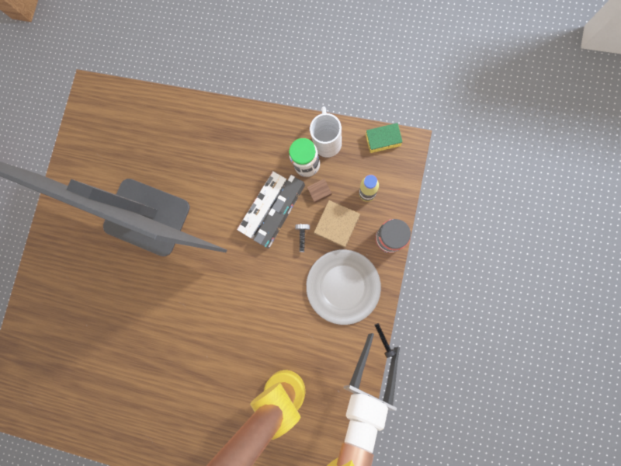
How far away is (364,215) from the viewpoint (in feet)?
3.268

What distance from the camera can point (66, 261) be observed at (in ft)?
3.488

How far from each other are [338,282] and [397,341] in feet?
2.352

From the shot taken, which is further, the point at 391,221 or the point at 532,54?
the point at 532,54

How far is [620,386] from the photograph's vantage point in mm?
1451

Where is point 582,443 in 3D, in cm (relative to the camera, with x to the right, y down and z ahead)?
(105.7, 81.6, 144.2)

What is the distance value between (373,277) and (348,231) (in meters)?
0.139

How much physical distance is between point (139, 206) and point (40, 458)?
147.3 centimetres

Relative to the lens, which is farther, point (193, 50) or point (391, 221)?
point (193, 50)

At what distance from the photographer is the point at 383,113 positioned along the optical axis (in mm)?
1665

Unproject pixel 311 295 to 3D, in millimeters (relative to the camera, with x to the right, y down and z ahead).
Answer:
(3, 164, 972)

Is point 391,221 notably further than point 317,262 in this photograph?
No

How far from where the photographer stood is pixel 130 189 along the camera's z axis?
3.472 feet

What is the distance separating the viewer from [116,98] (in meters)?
1.106

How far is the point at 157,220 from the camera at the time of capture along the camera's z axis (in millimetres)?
1040

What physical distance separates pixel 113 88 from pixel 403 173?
0.889 meters

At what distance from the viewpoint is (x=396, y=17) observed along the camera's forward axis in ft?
5.609
